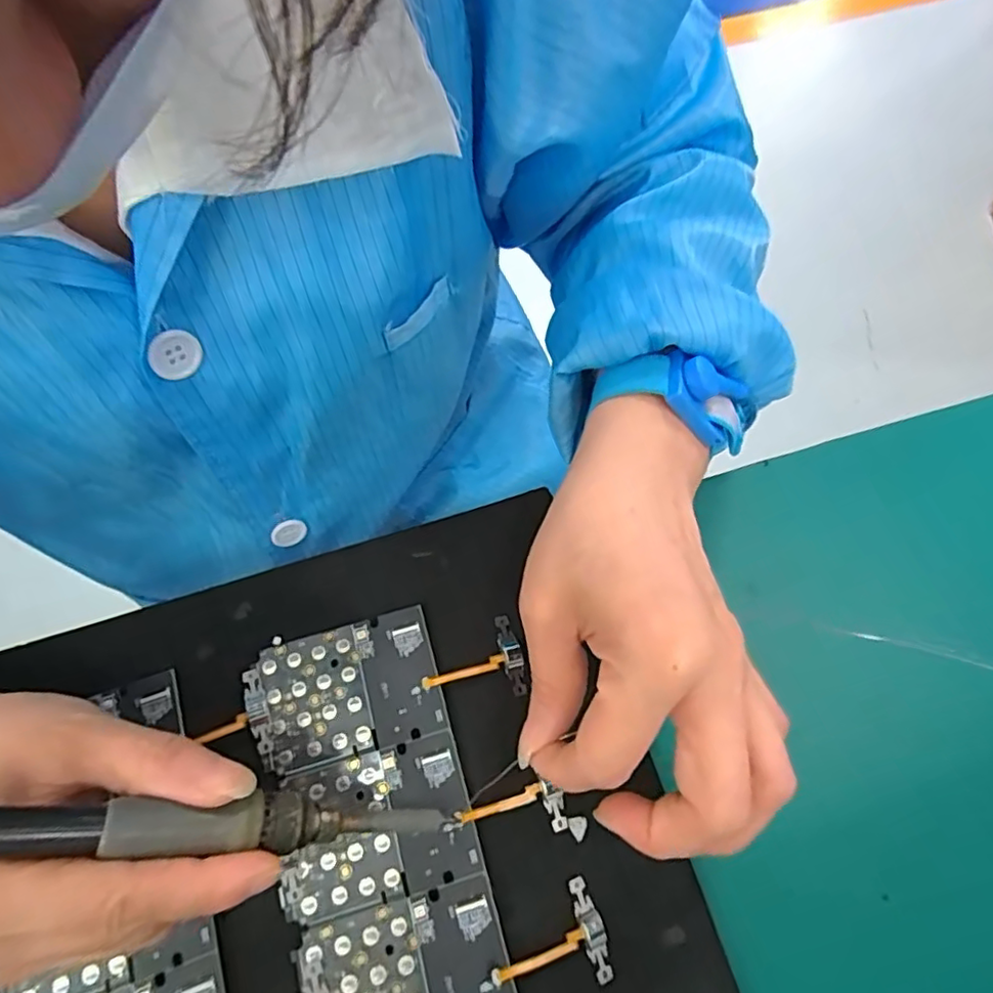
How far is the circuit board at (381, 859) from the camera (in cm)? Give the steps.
Endpoints: (279, 889), (476, 830)
Physical size ~ 8.4 cm
Apparent size = sqrt((476 - 279)**2 + (889 - 830)**2) = 206 px
Focal length ~ 610 px
Depth = focal length * physical size / apparent size = 610 * 8.4 / 206 = 24.9 cm
